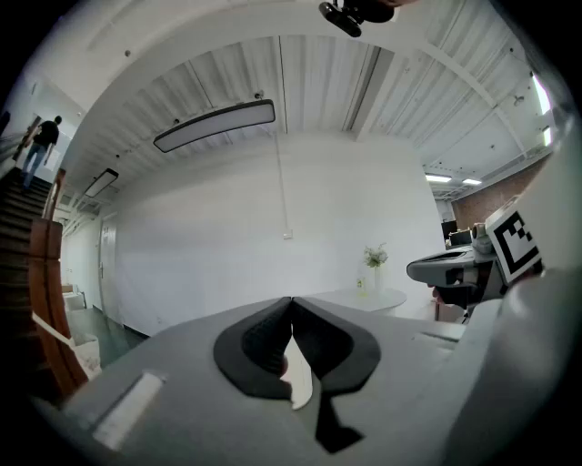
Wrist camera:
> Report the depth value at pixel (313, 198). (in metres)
Estimated at 1.336 m.
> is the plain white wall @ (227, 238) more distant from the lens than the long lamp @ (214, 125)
Yes
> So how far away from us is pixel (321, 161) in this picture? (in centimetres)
It's roughly 141.1 cm from the lens.
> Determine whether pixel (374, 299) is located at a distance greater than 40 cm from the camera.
Yes
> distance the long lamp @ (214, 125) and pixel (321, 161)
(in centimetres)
Just about 112.2 cm.
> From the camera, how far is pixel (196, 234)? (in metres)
About 1.335 m from the camera.
